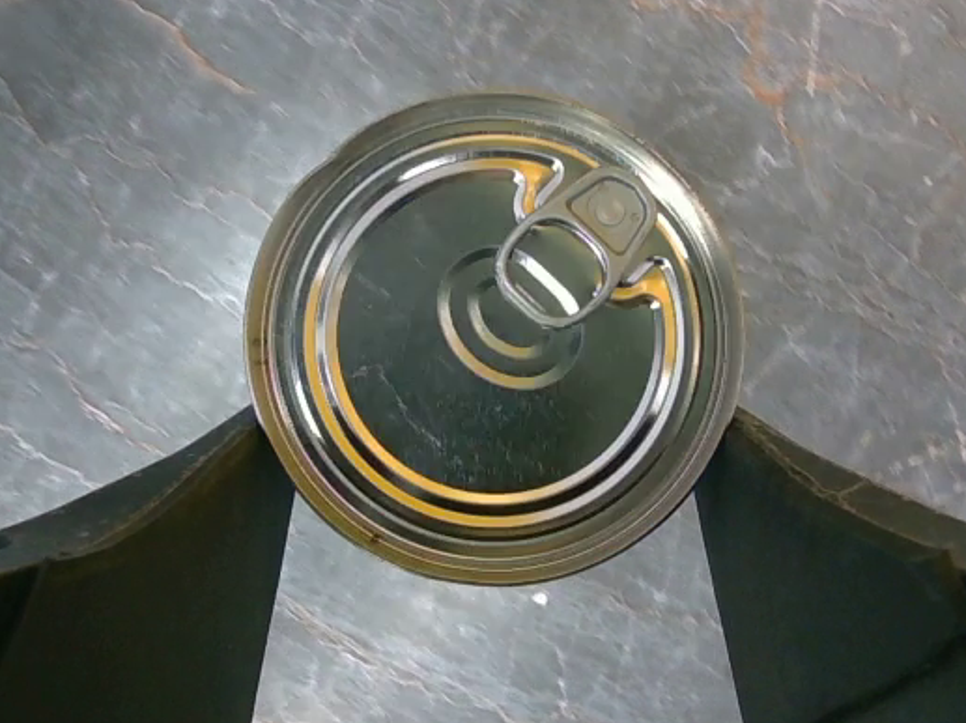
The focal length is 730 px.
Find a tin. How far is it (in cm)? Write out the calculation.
Pixel: (494, 303)
Endpoints: (245, 339), (742, 339)
Size in the image = 742 − 245 = 497 px
Actual size ≈ 8.6 cm
Distance = focal length × actual size ÷ size in the image = 730 × 8.6 ÷ 497 = 12.6 cm
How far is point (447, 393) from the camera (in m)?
0.125
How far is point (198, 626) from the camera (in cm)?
9.8
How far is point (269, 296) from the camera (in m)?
0.125
